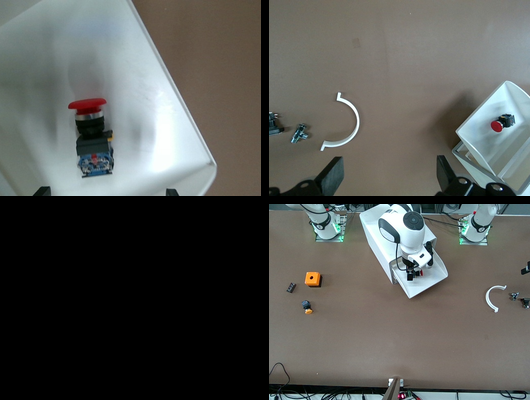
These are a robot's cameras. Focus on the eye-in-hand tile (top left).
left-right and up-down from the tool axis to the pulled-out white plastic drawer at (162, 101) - 5.6 centimetres right; 7.6 centimetres up
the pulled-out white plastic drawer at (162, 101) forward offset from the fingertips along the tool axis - 6.5 centimetres
